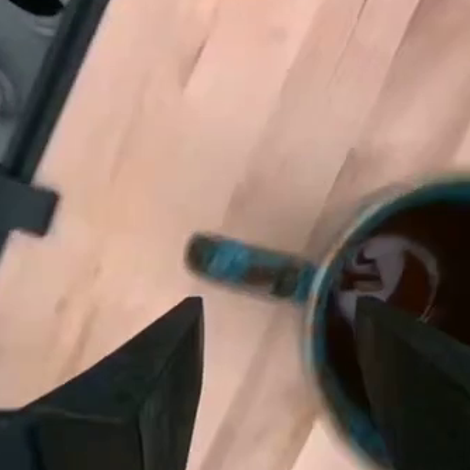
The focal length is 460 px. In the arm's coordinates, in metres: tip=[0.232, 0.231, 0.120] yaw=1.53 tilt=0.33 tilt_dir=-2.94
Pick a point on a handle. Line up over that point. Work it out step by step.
Handle: pixel (265, 272)
Where the gripper would land: (284, 289)
Error right in the image ≈ -0.006 m
Error up in the image ≈ 0.006 m
Image right, in the arm's axes = (cos(yaw), sin(yaw)) = (cos(1.53), sin(1.53)) = (0.041, 0.999)
Image up, in the arm's axes = (-sin(yaw), cos(yaw)) = (-0.999, 0.041)
Move = error right × image right + error up × image up = -0.006 × (0.041, 0.999) + 0.006 × (-0.999, 0.041) = (-0.006, -0.006) m
Goal = tip + move = (0.232, 0.231) + (-0.006, -0.006) = (0.226, 0.225) m
Distance to move = √((-0.006)² + (-0.006)²) = 0.008 m
Lined up before moving (within 0.02 m)? 0.008 < 0.02, so yes
